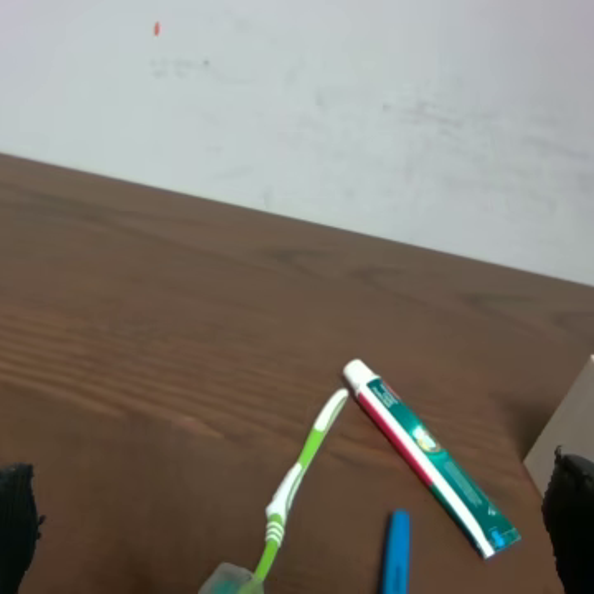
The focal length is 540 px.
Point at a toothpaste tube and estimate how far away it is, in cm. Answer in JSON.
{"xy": [492, 533], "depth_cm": 29.0}
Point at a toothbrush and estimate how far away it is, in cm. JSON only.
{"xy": [279, 509], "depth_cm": 27.7}
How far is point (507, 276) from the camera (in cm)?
60.0
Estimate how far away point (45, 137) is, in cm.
61.2
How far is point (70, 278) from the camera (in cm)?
43.3
